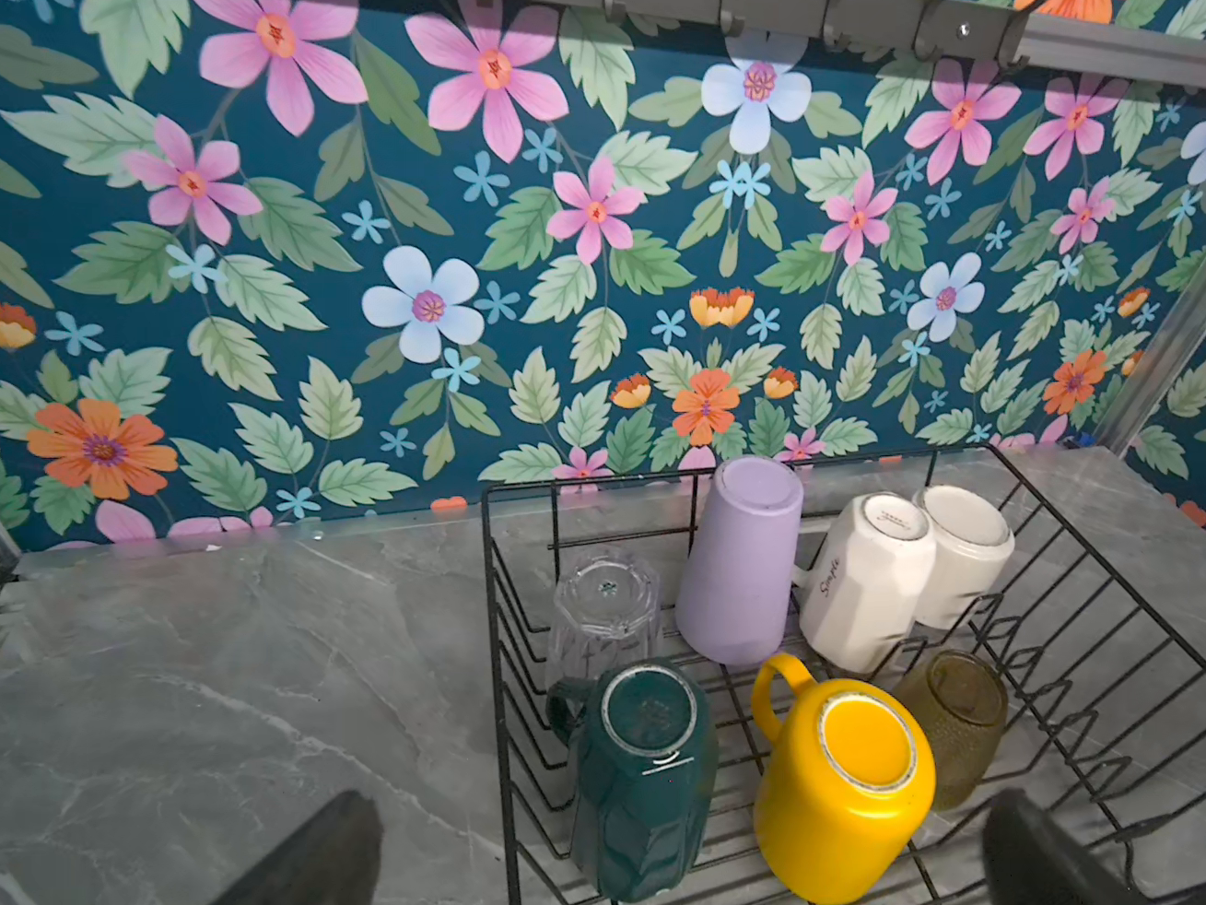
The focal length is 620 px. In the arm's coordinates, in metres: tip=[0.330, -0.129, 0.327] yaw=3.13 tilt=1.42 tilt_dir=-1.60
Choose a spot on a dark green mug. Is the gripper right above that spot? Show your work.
Dark green mug: at (644, 778)
Going straight down, the gripper lands: below the image
Offset right in the image ≈ 0.003 m
Offset up in the image ≈ 0.104 m
Image right, in the arm's axes = (cos(yaw), sin(yaw)) = (cos(3.13), sin(3.13)) = (-1.000, 0.012)
Image up, in the arm's axes = (-sin(yaw), cos(yaw)) = (-0.012, -1.000)
Move = offset right · image right + offset up · image up = 0.003 · (-1.000, 0.012) + 0.104 · (-0.012, -1.000) = (-0.004, -0.104) m
Goal = tip + move = (0.330, -0.129) + (-0.004, -0.104) = (0.326, -0.233) m
Length of the move = √((-0.004)² + (-0.104)²) = 0.104 m
Lined up (within 0.02 m)? 0.104 ≥ 0.02, so no
